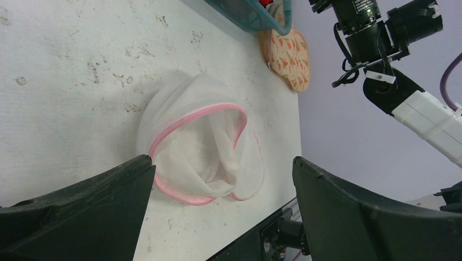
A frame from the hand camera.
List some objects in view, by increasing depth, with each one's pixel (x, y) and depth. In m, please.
1. white mesh bag: [202, 144], 0.363 m
2. orange patterned oven mitt: [287, 56], 0.655 m

